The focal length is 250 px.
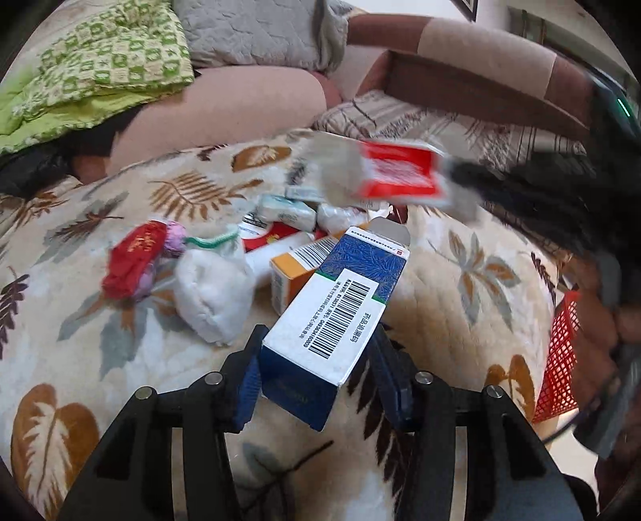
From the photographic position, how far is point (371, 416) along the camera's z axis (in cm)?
13.1

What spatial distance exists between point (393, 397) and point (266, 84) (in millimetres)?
706

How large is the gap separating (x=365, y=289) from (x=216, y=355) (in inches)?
4.36

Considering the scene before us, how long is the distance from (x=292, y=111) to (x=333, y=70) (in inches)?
13.00

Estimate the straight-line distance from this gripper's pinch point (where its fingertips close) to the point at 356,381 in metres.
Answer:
0.052

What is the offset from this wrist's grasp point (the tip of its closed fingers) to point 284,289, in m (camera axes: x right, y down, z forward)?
(-0.023, -0.020, 0.027)

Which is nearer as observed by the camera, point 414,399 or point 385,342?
point 414,399

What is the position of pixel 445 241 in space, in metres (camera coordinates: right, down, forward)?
(0.170, -0.035, 0.302)

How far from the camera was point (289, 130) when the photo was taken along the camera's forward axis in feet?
1.960

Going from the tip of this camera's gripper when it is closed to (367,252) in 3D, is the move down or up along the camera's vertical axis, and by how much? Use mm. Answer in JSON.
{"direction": "up", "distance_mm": 42}

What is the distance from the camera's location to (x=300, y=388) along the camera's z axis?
9.1 centimetres

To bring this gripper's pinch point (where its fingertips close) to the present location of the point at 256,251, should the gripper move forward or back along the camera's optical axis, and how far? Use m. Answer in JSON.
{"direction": "forward", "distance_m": 0.059}

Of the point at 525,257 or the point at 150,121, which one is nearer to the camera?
the point at 525,257

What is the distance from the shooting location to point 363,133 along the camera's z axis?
1.773 ft

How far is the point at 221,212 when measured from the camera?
10.61 inches

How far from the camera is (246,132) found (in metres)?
0.528

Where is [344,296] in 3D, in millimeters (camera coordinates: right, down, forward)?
(11, 13, 106)

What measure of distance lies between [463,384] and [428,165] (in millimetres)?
167

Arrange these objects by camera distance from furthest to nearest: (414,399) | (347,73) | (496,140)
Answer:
1. (347,73)
2. (496,140)
3. (414,399)

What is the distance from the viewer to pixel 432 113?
23.47 inches

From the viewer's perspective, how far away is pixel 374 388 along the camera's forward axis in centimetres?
14.6

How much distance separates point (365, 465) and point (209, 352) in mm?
124

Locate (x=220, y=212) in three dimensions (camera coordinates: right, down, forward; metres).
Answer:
(-0.116, -0.064, 0.269)

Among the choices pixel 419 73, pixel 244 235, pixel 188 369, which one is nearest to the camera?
pixel 188 369

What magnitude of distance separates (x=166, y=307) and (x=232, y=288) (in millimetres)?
84

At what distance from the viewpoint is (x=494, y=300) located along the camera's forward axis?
228 mm

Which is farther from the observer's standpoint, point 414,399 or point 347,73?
point 347,73
